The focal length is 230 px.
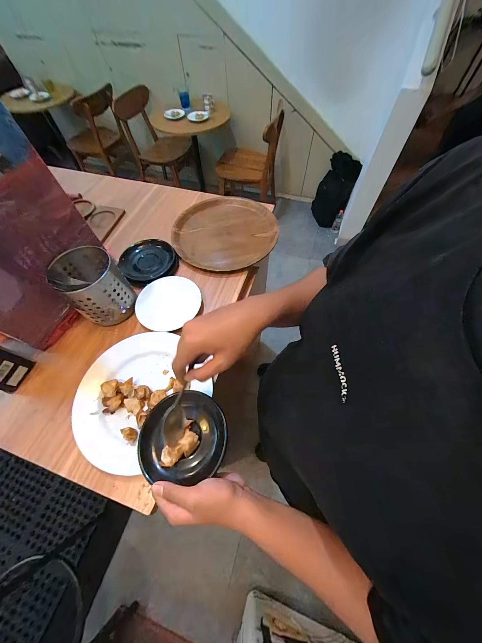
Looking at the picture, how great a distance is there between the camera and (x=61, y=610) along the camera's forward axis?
942mm

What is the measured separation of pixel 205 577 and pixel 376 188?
229.9 centimetres

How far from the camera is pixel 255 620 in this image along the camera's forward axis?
0.787 meters

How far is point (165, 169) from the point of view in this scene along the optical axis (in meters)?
2.276

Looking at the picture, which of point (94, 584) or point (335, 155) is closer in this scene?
point (94, 584)

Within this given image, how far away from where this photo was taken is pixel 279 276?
6.220 feet

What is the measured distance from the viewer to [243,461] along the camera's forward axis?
3.998 feet

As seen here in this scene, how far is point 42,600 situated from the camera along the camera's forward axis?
965 millimetres

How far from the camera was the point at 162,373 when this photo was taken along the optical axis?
1.527ft

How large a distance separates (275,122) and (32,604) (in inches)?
104.58

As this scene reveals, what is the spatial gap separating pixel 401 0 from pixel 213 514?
1.399m

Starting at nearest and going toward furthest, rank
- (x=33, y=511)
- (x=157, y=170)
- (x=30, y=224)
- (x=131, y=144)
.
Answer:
1. (x=30, y=224)
2. (x=33, y=511)
3. (x=131, y=144)
4. (x=157, y=170)

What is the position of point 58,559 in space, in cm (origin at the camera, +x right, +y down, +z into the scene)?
(-79.1, 102.8, 99.6)

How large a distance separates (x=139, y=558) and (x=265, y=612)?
0.604 m

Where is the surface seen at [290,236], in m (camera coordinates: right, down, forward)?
(0.434, -0.749, 2.036)

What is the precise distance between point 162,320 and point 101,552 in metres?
1.293

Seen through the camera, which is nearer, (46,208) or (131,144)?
(46,208)

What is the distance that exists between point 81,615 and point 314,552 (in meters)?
1.350

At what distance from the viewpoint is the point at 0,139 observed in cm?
33.5

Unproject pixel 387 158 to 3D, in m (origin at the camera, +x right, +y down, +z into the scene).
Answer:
(0.825, -0.923, 1.302)

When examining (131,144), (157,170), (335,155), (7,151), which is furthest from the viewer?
(157,170)

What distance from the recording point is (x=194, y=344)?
0.284 metres

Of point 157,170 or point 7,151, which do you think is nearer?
point 7,151
